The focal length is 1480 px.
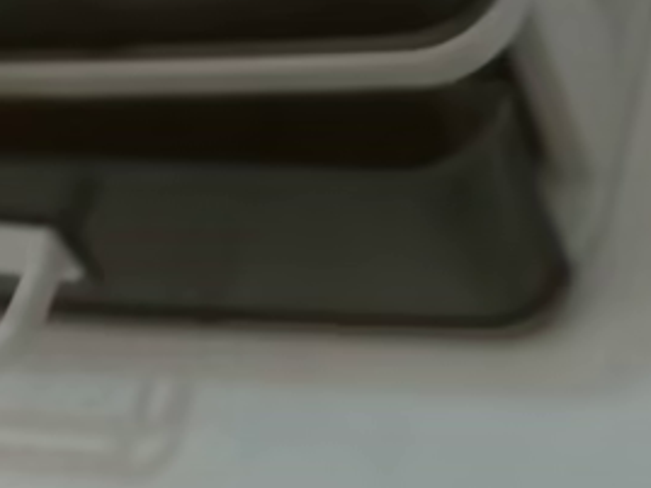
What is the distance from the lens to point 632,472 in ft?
1.101

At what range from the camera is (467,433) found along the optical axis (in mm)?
354

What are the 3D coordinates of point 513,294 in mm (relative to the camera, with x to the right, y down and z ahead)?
(44, 12, 346)

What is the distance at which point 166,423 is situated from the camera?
1.255 feet

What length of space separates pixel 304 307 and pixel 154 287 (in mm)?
40

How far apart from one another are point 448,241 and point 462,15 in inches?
2.75

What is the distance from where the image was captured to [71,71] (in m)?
0.306

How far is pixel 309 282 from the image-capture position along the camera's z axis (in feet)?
1.169

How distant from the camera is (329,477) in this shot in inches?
14.21

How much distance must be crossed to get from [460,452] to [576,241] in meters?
0.059

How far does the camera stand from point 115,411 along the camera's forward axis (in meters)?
0.389

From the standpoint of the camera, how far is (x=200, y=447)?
0.376 m

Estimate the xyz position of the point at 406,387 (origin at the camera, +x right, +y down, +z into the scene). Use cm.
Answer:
(2.0, 3.5, 36.4)

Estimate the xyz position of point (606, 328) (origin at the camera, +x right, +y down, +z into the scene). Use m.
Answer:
(0.067, 0.020, 0.352)

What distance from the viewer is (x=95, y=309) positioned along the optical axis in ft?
1.322
